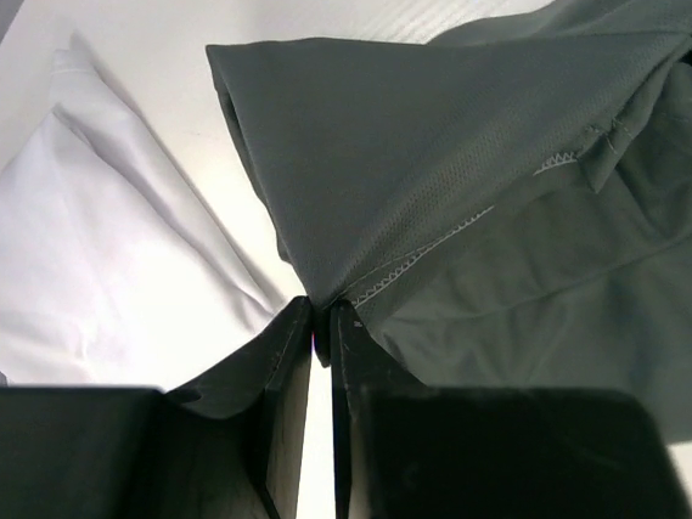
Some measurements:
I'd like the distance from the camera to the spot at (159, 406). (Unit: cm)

4.2 centimeters

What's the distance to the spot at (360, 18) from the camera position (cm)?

22.9 centimeters

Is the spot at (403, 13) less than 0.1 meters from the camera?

nope

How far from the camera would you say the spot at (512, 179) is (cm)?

18.3 centimeters

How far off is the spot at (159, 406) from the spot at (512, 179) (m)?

0.168 meters

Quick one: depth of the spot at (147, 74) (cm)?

27.5 centimeters

